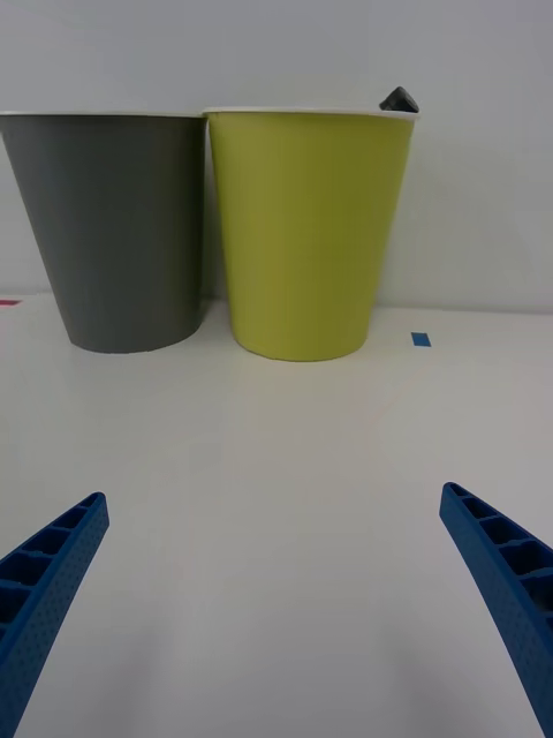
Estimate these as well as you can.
the point at 493,388 camera distance ... 430 mm
depth reading for the point at 432,22 ... 465 mm
the point at 379,714 observed depth ... 188 mm
